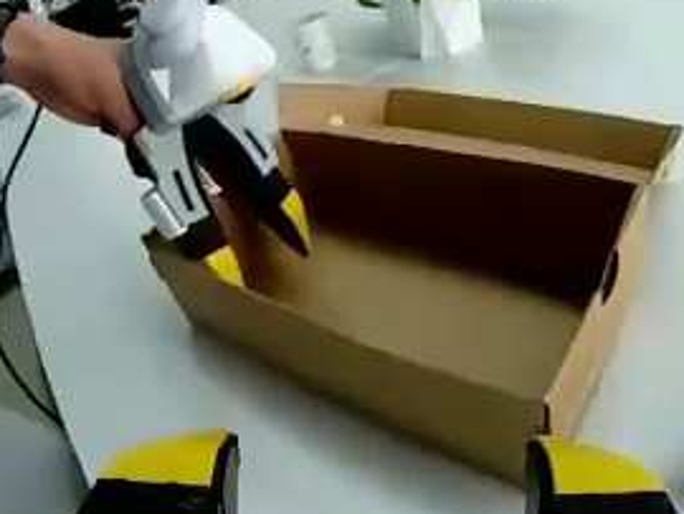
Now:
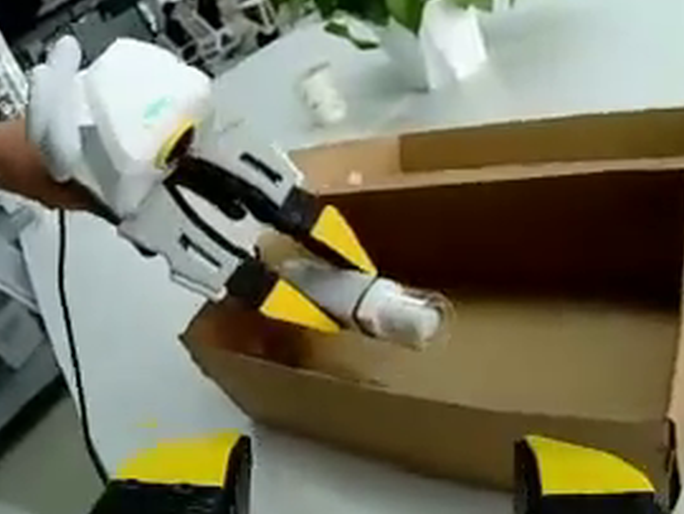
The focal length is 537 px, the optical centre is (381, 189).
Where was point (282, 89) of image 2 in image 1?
[280, 29]
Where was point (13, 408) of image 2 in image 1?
out of view
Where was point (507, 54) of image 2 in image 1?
[503, 39]
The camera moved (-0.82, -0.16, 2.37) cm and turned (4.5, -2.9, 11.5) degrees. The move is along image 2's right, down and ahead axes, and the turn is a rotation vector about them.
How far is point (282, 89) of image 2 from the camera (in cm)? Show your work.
Same point in image 1: (280, 29)
Lens distortion: too large to triangulate
Estimated depth ≈ 115.2 cm
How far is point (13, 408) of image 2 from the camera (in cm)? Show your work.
Same point in image 1: out of view, so can't triangulate
Estimated depth ≈ 174.4 cm
